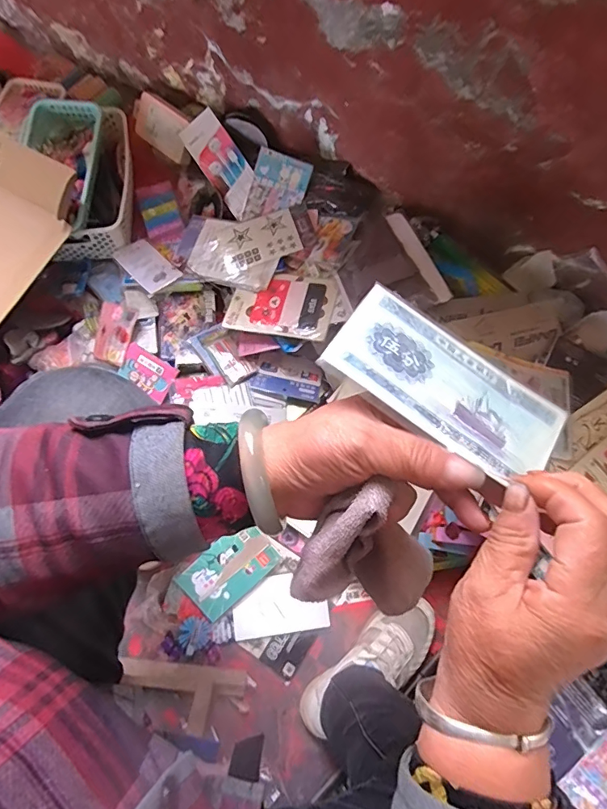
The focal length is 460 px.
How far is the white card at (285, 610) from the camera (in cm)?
72.4
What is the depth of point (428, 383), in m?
0.252
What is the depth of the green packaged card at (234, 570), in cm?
71.3
